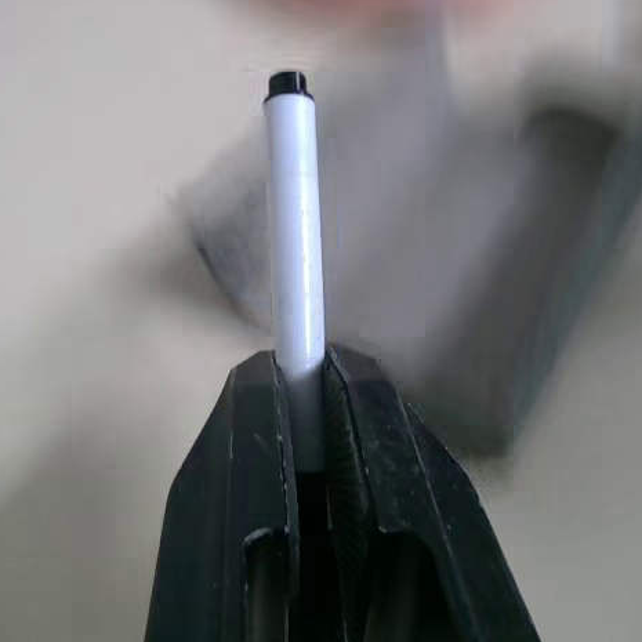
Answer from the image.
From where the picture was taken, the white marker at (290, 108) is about 91 mm away.
